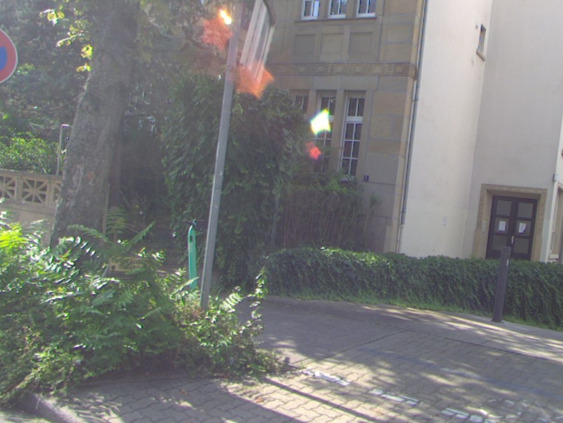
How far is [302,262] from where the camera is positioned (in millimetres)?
9943

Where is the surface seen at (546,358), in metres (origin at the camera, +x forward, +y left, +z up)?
(6.48, -3.08, -1.64)

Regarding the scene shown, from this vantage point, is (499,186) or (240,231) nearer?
(240,231)

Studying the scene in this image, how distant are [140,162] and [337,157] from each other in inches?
186

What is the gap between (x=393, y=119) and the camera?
14.4m

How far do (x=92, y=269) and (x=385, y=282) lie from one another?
20.1 ft

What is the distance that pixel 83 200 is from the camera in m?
5.80

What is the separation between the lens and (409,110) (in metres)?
14.4

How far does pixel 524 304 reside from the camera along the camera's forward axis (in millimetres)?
12231

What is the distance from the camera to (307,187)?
47.1 ft

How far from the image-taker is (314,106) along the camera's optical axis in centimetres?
1574

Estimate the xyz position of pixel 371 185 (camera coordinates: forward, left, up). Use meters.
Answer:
(14.60, -2.23, 0.63)

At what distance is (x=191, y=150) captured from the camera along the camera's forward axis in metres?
8.96

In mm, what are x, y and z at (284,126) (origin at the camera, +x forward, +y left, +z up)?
(9105, -68, 1222)

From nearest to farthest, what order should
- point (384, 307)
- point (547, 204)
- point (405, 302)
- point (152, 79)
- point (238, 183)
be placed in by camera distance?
point (238, 183) → point (384, 307) → point (405, 302) → point (152, 79) → point (547, 204)

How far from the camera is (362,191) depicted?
14.7 m

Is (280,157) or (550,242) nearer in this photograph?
(280,157)

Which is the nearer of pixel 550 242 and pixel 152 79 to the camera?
pixel 152 79

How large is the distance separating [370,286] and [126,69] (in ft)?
19.5

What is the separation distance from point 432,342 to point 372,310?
207 cm

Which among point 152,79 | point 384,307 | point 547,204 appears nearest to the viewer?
point 384,307

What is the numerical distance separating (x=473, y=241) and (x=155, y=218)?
1006 centimetres

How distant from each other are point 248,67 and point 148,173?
9642mm
